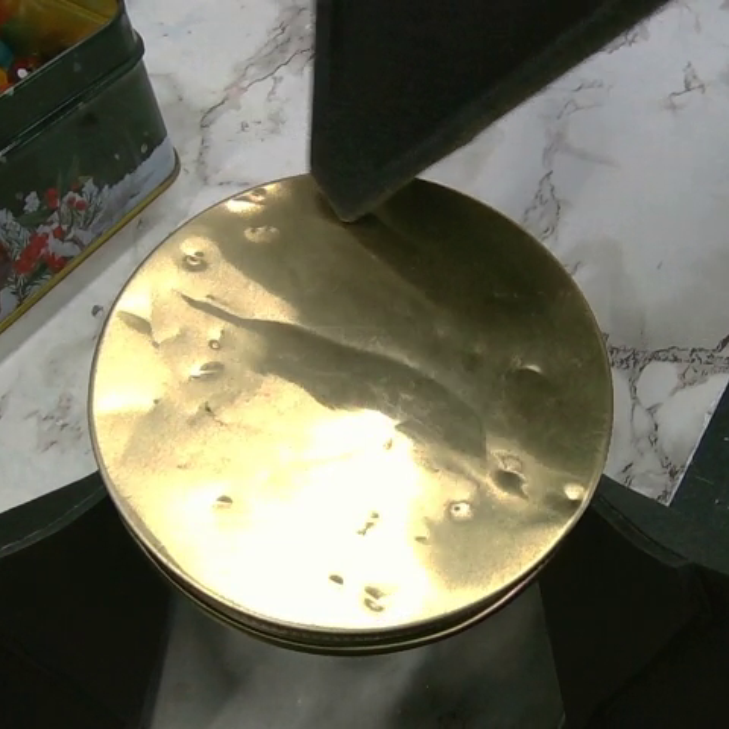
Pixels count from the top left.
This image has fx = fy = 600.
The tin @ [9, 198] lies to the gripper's left.
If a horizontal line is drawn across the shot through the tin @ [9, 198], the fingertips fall below it.
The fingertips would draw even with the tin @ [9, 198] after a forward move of 4.9 centimeters.
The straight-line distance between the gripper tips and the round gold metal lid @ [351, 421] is 6.1 centimeters.
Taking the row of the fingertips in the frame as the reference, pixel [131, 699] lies below it.
